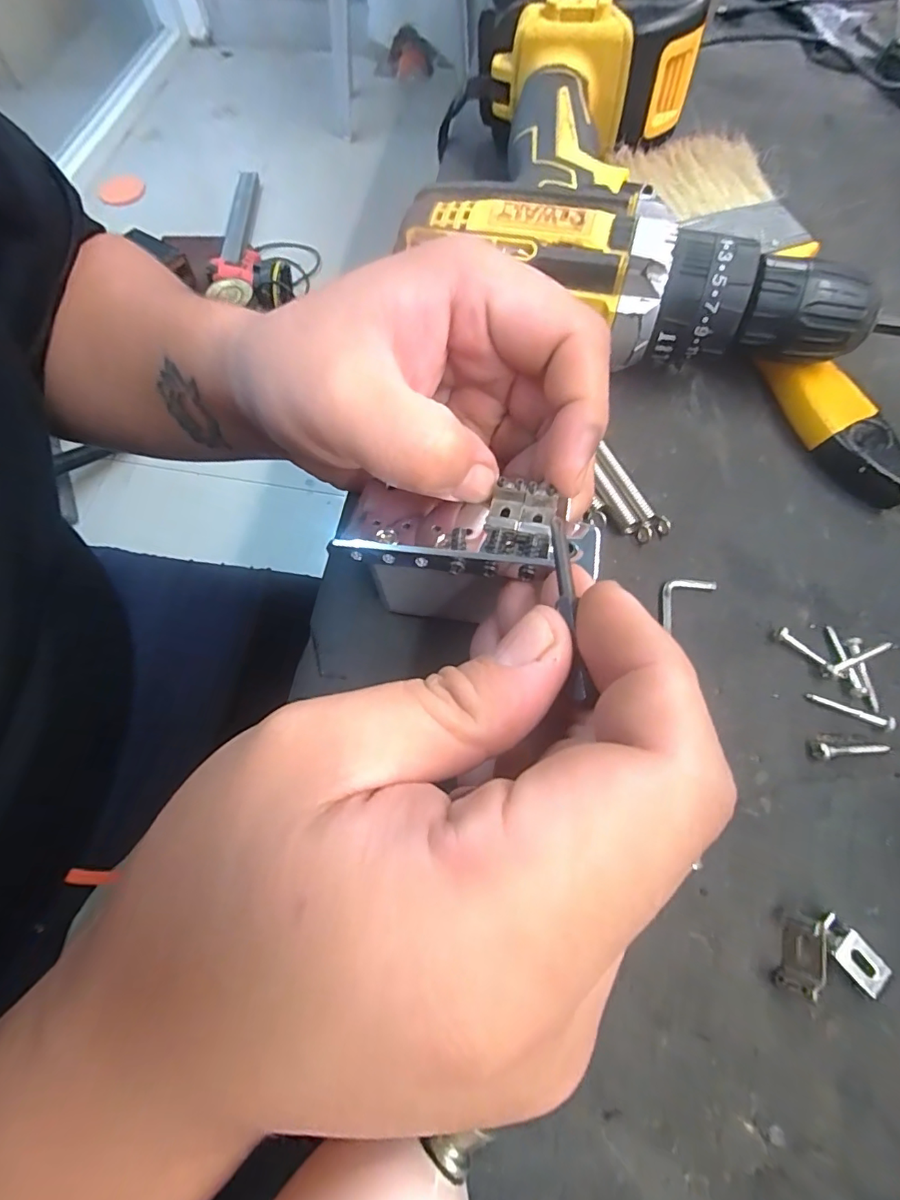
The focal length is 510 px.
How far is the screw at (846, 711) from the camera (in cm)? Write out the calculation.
Edge pixels: (805, 699), (896, 726)
Real size: about 3.3 cm
Size in the image = sqrt((896 - 805)^2 + (726 - 699)^2) = 95 px
Depth = focal length * real size / size in the image = 510 * 3.3 / 95 = 17.7 cm
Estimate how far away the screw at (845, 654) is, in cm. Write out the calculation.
Edge pixels: (827, 625), (860, 697)
Real size: about 2.9 cm
Size in the image = sqrt((860 - 827)^2 + (697 - 625)^2) = 79 px
Depth = focal length * real size / size in the image = 510 * 2.9 / 79 = 18.7 cm
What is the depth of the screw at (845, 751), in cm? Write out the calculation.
Edge pixels: (809, 748), (890, 752)
Real size: about 2.8 cm
Size in the image = sqrt((890 - 809)^2 + (752 - 748)^2) = 81 px
Depth = focal length * real size / size in the image = 510 * 2.8 / 81 = 17.6 cm
